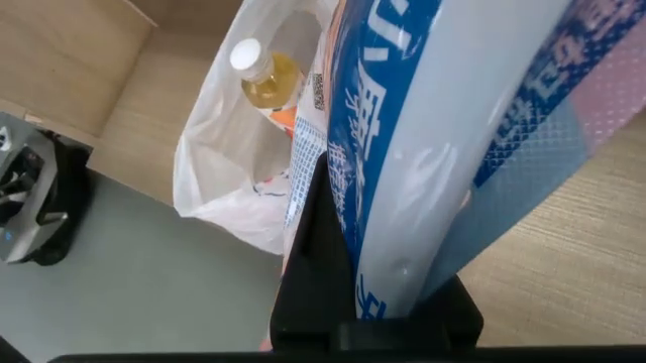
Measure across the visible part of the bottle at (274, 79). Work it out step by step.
Real span ≈ 6.5 cm
Endpoints: (251, 103), (293, 61)
Apparent span = √((293 - 251)² + (103 - 61)²) = 59 px
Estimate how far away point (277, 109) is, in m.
0.361
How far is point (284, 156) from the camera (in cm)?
48.1
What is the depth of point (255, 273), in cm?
124.1
